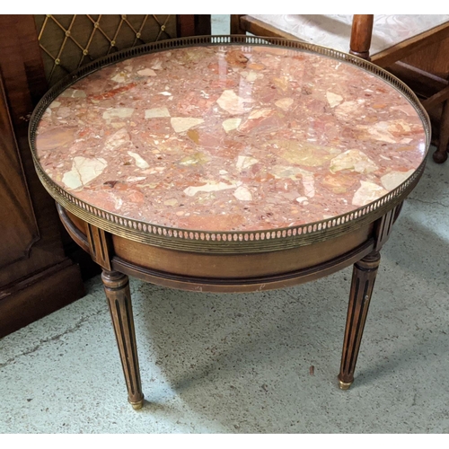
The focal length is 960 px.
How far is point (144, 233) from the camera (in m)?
1.473
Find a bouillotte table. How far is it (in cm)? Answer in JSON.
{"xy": [229, 171], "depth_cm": 159.1}
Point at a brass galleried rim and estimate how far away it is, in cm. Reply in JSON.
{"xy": [225, 237], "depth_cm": 145.1}
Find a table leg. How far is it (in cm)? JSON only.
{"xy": [125, 331], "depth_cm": 171.5}
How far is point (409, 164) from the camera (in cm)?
159.2
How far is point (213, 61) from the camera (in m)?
1.932
